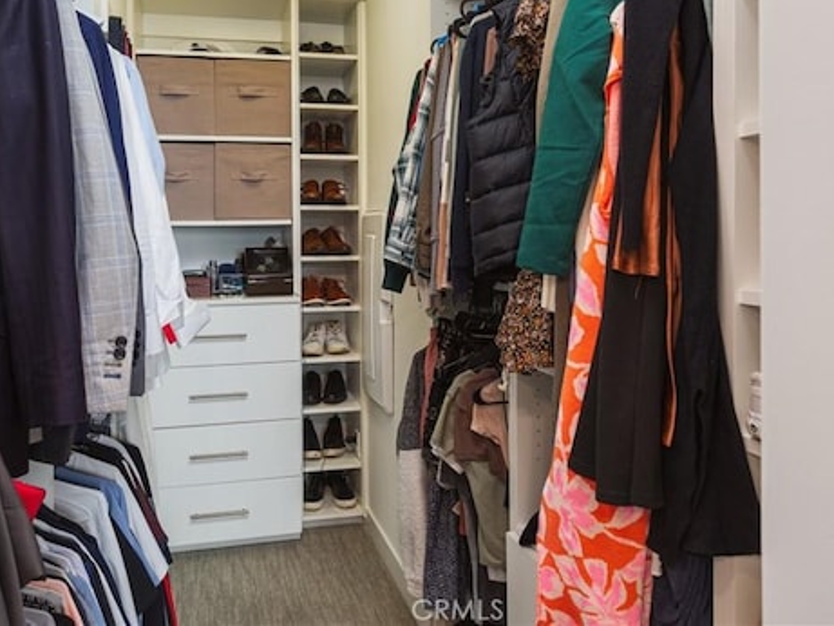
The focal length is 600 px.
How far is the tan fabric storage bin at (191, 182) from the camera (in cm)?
252.5
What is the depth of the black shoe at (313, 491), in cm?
279.5
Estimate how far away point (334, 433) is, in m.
2.90
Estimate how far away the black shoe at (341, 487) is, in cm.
280.4
